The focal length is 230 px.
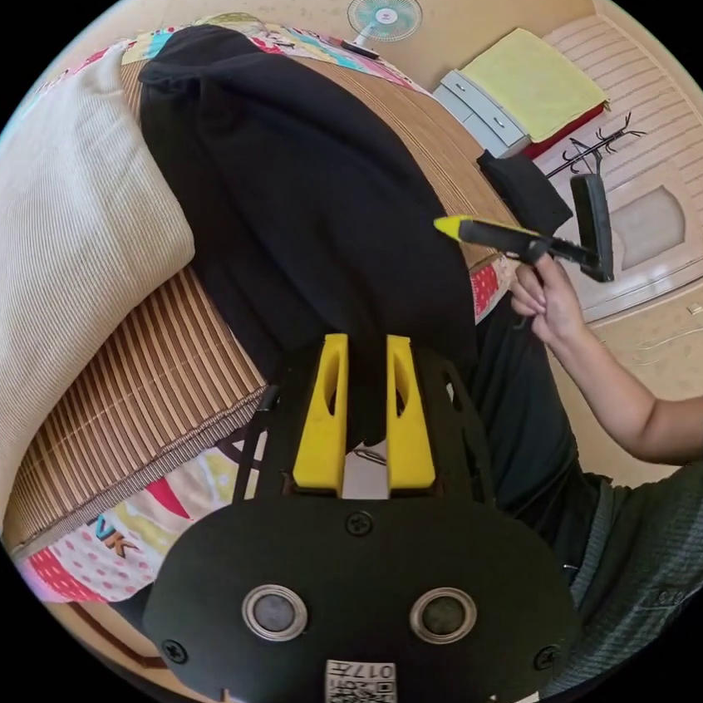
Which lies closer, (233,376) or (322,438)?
(322,438)

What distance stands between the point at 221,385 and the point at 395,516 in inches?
5.85

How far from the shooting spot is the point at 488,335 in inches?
17.70

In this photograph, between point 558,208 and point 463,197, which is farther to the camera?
point 558,208

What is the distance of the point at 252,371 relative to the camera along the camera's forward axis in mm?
167

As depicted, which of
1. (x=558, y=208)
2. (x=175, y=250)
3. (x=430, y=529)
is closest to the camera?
(x=430, y=529)

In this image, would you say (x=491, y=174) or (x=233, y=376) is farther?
(x=491, y=174)

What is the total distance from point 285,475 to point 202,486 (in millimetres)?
131

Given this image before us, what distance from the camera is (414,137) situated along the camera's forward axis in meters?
0.439

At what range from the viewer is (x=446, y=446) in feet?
0.226

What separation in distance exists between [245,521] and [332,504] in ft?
0.075

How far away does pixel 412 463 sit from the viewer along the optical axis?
0.216 feet

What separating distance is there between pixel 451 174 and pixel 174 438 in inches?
28.58

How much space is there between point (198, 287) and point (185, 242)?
45 millimetres

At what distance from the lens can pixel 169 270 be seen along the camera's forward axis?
126mm

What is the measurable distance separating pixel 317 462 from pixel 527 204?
3.252 ft

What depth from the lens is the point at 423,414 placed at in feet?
0.265

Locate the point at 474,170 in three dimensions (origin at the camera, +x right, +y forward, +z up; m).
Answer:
(0.405, 0.575, 0.609)

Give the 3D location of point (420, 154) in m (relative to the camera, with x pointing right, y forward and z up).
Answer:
(0.156, 0.417, 0.462)

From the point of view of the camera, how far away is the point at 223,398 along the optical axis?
15.3 centimetres

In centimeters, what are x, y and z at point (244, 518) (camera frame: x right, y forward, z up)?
(-2.8, 4.7, -4.2)

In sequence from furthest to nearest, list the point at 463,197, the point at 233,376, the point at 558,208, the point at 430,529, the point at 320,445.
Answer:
1. the point at 558,208
2. the point at 463,197
3. the point at 233,376
4. the point at 320,445
5. the point at 430,529

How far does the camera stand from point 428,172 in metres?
0.403
